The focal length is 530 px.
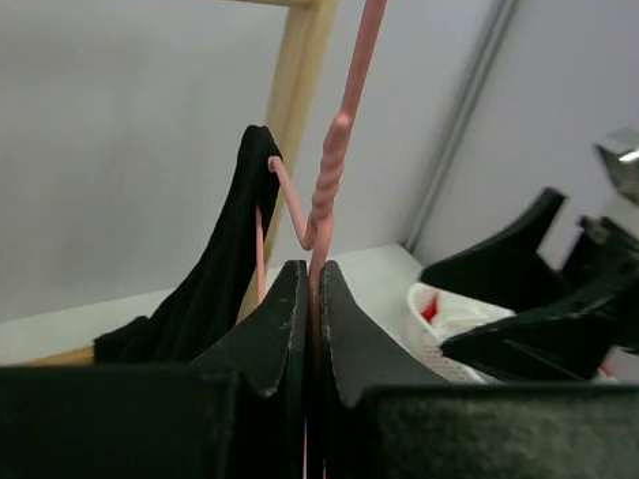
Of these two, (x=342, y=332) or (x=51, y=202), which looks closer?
(x=342, y=332)

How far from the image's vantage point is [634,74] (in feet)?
2.569

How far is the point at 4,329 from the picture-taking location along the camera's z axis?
75.7 cm

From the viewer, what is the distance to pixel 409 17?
0.837m

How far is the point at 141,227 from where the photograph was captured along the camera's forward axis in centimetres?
80.2

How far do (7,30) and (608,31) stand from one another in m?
0.826

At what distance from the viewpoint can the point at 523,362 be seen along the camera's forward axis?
0.318 m

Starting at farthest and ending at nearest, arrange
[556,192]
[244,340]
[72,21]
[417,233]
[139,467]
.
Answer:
[417,233]
[72,21]
[556,192]
[244,340]
[139,467]

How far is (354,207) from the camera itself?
41.43 inches

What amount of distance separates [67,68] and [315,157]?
1.386 feet

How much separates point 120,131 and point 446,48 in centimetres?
57.4

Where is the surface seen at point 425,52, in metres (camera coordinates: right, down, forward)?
(0.183, -0.324, 0.903)

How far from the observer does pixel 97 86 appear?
0.636 meters

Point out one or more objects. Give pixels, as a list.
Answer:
- pink hanger [335,151]

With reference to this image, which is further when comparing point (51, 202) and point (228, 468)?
point (51, 202)

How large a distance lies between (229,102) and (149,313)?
36.0 cm

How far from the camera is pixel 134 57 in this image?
0.639m

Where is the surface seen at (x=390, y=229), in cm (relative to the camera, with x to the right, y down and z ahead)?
(15.4, -2.3, 116.5)
